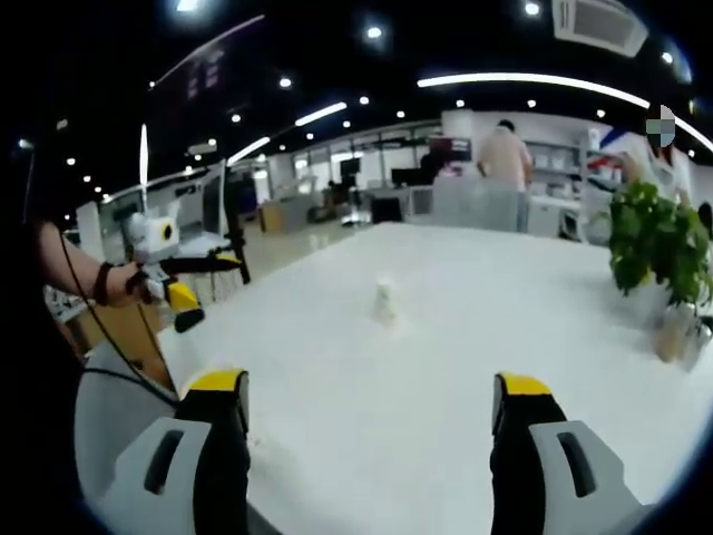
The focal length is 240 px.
In the depth comparison of the spot at pixel (515, 194) and the spot at pixel (440, 274), the closer one is the spot at pixel (440, 274).
Judging by eye, the spot at pixel (479, 125) is 3812 mm from the camera.
Checking the spot at pixel (280, 224) against the spot at pixel (446, 256), the farther from the camera turns out to be the spot at pixel (280, 224).
Of the spot at pixel (310, 416) and the spot at pixel (265, 351), the one nearer the lens is the spot at pixel (310, 416).
A straight line from the spot at pixel (446, 256) to the spot at pixel (265, 351) would be 590 mm long.
From the spot at pixel (310, 416) to the spot at pixel (280, 224) it is 5120 mm.
